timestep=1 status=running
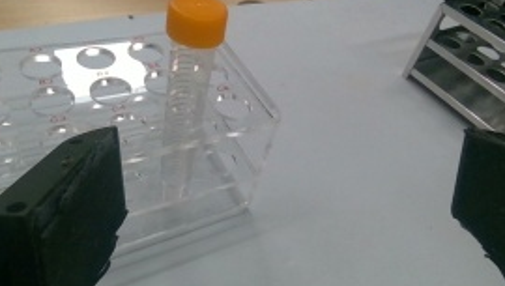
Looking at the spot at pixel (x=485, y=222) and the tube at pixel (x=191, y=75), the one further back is the tube at pixel (x=191, y=75).
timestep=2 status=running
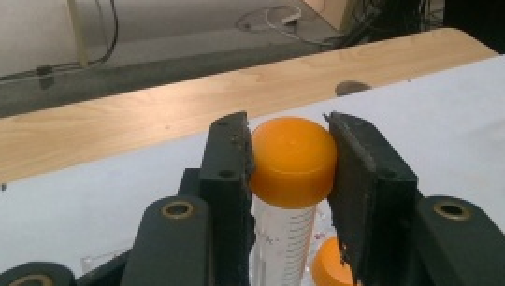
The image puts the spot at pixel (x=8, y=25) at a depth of 1689 mm.
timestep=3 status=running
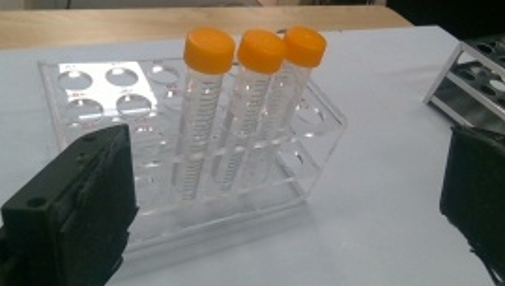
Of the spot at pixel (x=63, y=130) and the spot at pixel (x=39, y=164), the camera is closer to the spot at pixel (x=63, y=130).
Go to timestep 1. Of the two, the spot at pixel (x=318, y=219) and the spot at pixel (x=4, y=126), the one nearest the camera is the spot at pixel (x=4, y=126).
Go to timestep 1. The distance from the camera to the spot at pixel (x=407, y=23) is 450 mm.
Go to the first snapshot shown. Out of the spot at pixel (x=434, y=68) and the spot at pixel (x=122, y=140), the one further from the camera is the spot at pixel (x=434, y=68).
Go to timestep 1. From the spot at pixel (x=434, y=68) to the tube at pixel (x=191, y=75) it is 280 mm.
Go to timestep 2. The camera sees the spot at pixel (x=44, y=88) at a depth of 1400 mm.
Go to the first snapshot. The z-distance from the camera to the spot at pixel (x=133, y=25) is 338 mm.
